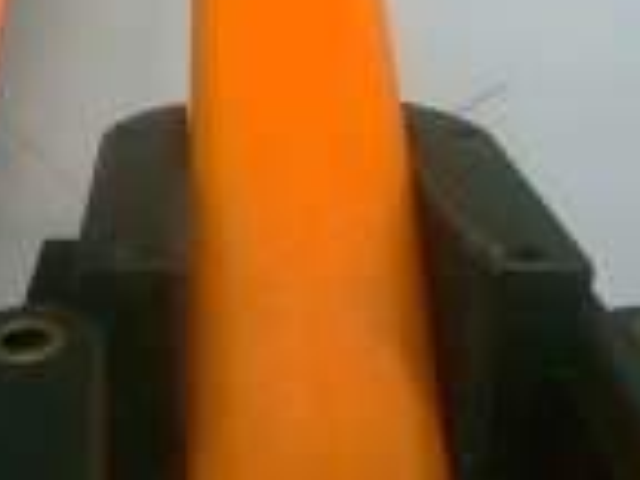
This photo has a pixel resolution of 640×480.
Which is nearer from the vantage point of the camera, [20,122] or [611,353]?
[611,353]

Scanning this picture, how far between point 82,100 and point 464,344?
205 millimetres

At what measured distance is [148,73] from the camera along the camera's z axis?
27.2 cm

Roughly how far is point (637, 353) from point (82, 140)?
206mm

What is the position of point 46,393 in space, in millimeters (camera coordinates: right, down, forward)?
(-18, 10, 65)

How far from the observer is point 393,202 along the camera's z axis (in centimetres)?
9.2

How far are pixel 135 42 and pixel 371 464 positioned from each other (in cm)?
22.0

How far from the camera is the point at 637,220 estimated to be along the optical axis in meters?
0.257

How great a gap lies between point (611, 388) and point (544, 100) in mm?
215

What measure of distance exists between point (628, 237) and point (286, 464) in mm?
193

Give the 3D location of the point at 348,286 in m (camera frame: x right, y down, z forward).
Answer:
(0.002, 0.004, 0.087)

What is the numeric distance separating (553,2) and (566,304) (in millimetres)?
239

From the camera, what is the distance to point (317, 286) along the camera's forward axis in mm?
86

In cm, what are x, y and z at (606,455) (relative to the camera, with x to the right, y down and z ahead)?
(2.0, 1.5, 7.2)

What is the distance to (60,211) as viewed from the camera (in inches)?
9.65

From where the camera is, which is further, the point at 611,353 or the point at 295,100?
the point at 295,100

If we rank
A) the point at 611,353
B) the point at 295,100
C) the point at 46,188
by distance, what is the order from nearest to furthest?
1. the point at 611,353
2. the point at 295,100
3. the point at 46,188

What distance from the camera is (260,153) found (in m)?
0.092

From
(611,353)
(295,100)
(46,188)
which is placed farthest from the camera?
(46,188)

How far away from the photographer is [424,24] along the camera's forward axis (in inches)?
11.38

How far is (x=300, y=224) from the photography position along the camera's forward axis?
89 mm

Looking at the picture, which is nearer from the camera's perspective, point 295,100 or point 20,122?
point 295,100

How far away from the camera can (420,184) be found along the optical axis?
0.301ft
